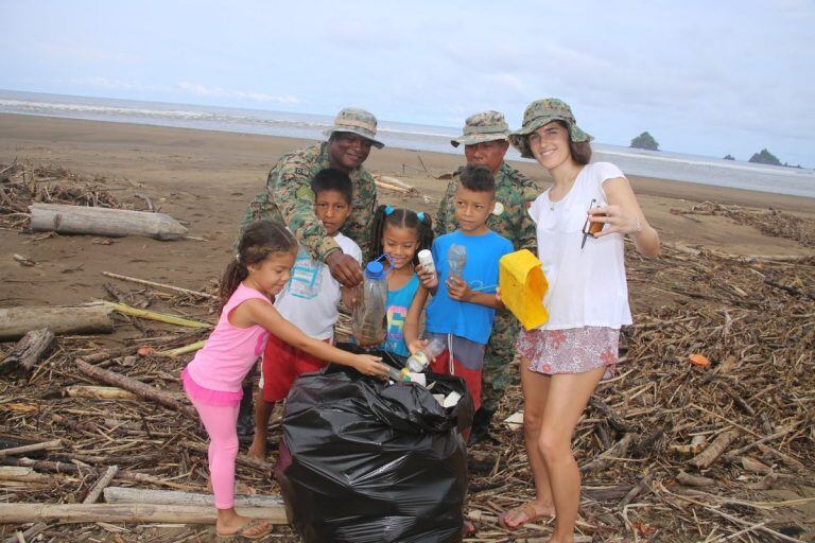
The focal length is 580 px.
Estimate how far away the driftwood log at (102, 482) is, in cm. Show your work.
Opposite edges: (115, 465), (87, 504)
Real size: about 27.1 cm
Size in the image = sqrt((115 - 87)^2 + (504 - 465)^2) = 48 px
Distance from the camera = focal length * real size / size in the image = 580 * 27.1 / 48 = 327.5 cm
